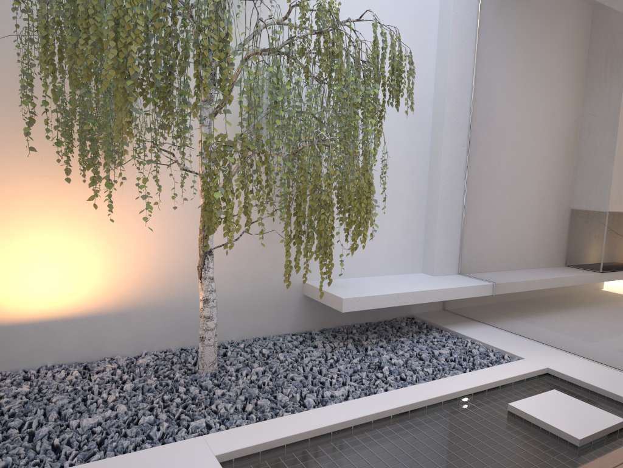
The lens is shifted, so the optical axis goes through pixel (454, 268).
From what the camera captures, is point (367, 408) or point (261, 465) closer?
point (261, 465)

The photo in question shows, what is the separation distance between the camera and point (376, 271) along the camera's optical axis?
4508mm

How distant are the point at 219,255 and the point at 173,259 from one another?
0.96 ft

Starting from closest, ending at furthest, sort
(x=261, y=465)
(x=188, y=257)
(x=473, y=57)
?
(x=261, y=465)
(x=188, y=257)
(x=473, y=57)

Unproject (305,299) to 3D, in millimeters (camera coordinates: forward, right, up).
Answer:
(4131, -1210, -249)

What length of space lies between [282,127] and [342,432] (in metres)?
1.76

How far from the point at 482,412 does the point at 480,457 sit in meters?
0.50

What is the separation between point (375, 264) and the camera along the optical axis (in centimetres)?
450

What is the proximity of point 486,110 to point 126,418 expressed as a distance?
344cm

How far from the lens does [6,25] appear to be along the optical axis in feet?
9.12

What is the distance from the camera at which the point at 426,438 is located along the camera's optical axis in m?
2.54

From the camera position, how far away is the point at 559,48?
3.85 m

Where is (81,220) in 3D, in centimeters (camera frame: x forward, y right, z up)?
(313, -229, 29)

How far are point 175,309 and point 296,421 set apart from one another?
1.60 m

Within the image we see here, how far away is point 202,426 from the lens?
2478mm

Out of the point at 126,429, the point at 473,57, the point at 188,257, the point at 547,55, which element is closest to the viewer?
the point at 126,429

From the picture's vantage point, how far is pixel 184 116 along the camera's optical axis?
233 cm

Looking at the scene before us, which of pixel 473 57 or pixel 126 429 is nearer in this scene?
pixel 126 429

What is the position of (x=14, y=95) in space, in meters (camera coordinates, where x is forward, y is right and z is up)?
(2.85, -2.47, 0.96)

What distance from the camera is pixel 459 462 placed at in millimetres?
2337

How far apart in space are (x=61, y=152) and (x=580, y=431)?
2.83 m

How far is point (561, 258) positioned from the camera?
390cm

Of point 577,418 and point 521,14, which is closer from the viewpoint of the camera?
point 577,418
